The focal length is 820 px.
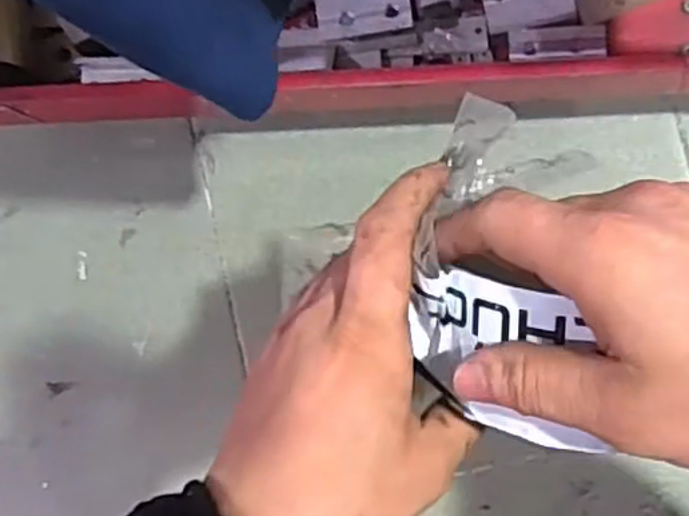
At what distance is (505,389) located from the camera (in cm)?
25.9

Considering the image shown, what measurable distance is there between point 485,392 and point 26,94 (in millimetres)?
500

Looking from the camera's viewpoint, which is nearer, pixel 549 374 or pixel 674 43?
pixel 549 374

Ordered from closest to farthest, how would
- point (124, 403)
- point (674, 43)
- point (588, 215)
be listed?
point (588, 215) < point (674, 43) < point (124, 403)

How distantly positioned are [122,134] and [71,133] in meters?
0.044

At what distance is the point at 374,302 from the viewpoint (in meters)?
0.284

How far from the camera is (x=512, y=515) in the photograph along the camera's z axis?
0.658m

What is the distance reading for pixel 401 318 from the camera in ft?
0.937

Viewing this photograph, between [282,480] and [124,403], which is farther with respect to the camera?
[124,403]

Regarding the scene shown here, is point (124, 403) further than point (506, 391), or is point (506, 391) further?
point (124, 403)

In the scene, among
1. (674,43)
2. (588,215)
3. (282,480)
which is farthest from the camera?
(674,43)

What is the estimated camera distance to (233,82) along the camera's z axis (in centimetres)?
41.5

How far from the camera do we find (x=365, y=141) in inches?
27.88

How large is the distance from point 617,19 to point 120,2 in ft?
1.350

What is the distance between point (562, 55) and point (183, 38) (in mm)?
329

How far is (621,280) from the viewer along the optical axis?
0.737ft

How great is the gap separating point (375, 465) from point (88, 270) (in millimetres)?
529

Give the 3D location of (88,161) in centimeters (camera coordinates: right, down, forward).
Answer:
(-21.9, -8.3, 75.3)

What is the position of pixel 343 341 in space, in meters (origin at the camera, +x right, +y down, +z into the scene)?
(0.000, 0.029, 0.283)

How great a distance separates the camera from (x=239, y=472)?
0.285 meters

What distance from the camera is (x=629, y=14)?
61.5cm

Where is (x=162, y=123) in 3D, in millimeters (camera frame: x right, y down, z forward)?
(-155, -115, 742)
